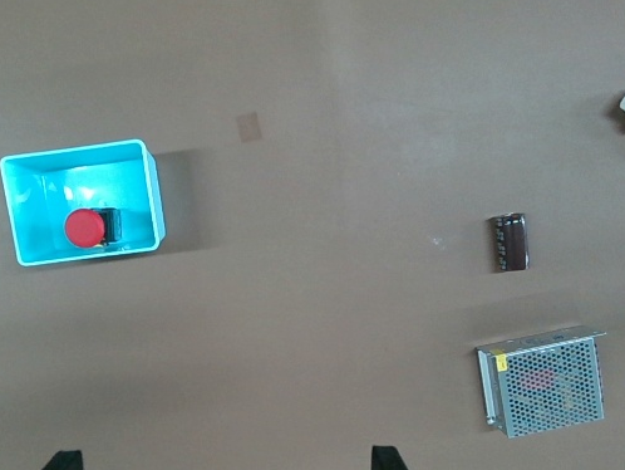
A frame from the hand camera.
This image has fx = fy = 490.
- If the fingers spread to 20 mm, is the red button narrow enough for them?
[A] No [B] Yes
- A
- Please say which way the blue bin seen at (49, 185) must be moved horizontally for it to be centred in this photo.
[A] right [B] left
- A
- Does the red button have to shift right or left so it's in the horizontal middle of the photo?
[A] right [B] left
- A
